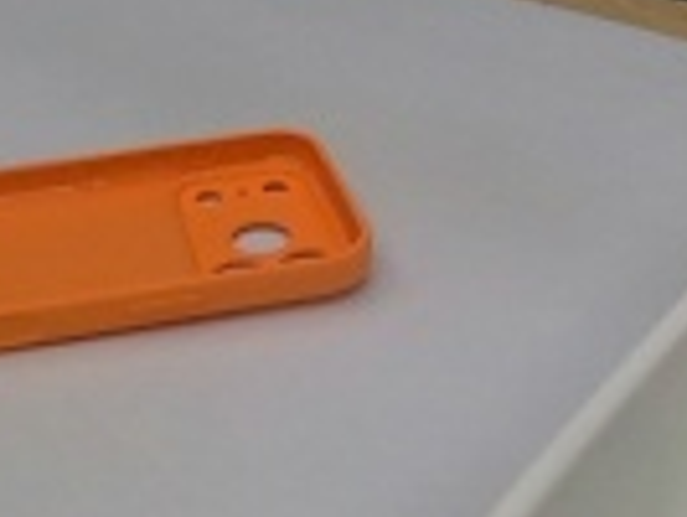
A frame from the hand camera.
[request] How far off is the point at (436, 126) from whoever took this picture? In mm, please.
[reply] 380
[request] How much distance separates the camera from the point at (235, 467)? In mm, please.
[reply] 240
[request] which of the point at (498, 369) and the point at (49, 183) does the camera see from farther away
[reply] point at (49, 183)
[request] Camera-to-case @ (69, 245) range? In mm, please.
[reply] 309
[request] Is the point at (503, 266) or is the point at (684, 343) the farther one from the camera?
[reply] point at (503, 266)
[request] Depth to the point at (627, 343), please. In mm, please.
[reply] 282
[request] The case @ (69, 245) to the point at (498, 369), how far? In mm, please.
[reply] 123
